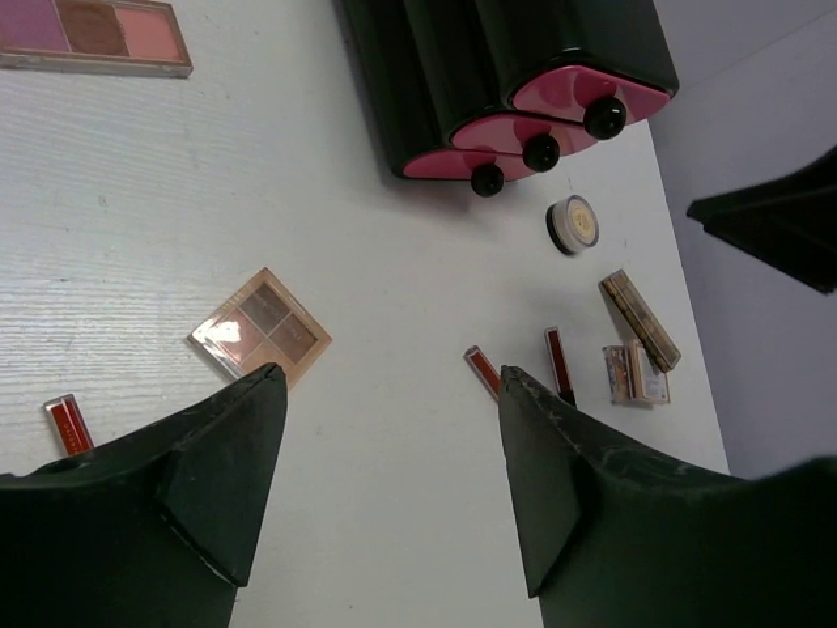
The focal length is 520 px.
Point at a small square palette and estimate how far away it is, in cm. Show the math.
Pixel: (263, 326)
Opposite edges: (226, 301), (298, 379)
Apparent size = √((298 − 226)² + (379 − 301)²) = 106 px
True size ≈ 6.8 cm
Distance from the camera = focal length × true size ÷ apparent size = 520 × 6.8 ÷ 106 = 33.4 cm
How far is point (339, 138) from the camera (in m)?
0.413
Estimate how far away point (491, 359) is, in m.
0.466
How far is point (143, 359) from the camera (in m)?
0.286
